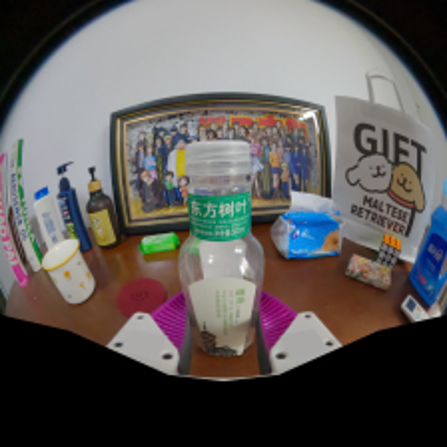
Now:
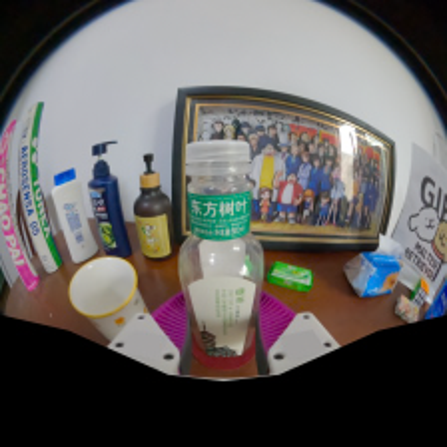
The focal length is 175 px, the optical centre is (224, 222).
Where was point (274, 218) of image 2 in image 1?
hidden
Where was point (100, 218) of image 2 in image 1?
[66, 220]
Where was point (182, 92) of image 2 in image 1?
[114, 115]
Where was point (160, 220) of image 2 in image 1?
[103, 214]
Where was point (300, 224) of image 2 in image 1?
hidden
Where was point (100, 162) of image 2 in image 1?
[63, 179]
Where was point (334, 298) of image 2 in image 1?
hidden
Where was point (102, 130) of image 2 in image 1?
[66, 154]
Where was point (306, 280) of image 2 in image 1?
hidden
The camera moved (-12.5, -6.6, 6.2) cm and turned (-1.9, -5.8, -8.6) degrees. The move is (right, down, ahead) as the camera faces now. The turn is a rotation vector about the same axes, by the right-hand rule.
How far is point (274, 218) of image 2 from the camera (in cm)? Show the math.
Match in image 1: hidden, so can't triangulate
Depth by eye ~ 36.5 cm
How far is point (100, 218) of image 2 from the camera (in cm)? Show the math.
Match in image 1: (66, 220)
Lens distortion: too large to triangulate
Depth by eye ~ 27.3 cm
